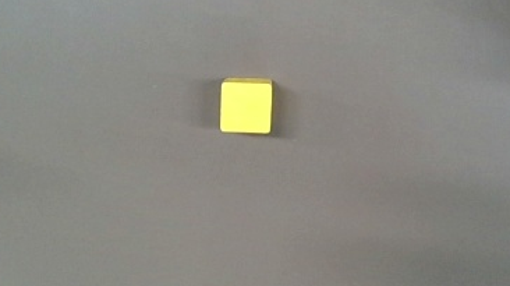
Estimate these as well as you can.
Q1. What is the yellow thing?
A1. A small cube-like block

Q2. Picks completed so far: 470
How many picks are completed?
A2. 470 picks have been completed so far.

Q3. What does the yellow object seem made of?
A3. Painted wood or plastic

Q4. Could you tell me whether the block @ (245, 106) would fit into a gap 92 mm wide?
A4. Yes

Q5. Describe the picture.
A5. A single yellow block with rounded corners sits on a plain grey surface, seen from above.

